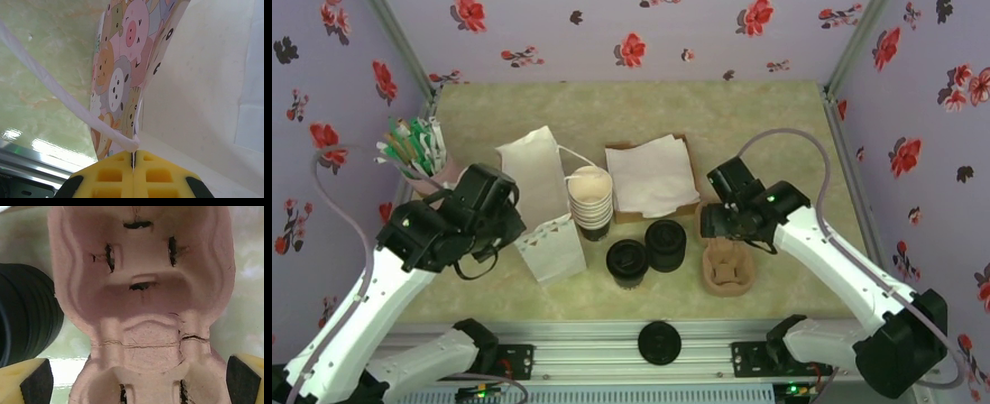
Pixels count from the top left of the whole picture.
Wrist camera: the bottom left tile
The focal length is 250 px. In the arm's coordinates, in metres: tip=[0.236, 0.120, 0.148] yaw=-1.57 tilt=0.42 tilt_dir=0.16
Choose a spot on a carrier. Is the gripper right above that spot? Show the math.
Carrier: at (143, 270)
Going straight down, the gripper lands at: (145, 331)
Gap right in the image ≈ -0.003 m
Gap up in the image ≈ 0.035 m
Image right, in the arm's axes = (cos(yaw), sin(yaw)) = (cos(-1.57), sin(-1.57)) = (0.001, -1.000)
Image up, in the arm's axes = (-sin(yaw), cos(yaw)) = (1.000, 0.001)
Move = gap right · image right + gap up · image up = -0.003 · (0.001, -1.000) + 0.035 · (1.000, 0.001) = (0.035, 0.003) m
Target = tip + move = (0.236, 0.120) + (0.035, 0.003) = (0.271, 0.123) m
Distance to move = √(0.035² + 0.003²) = 0.035 m
Lined up (within 0.02 m)? 0.035 ≥ 0.02, so no
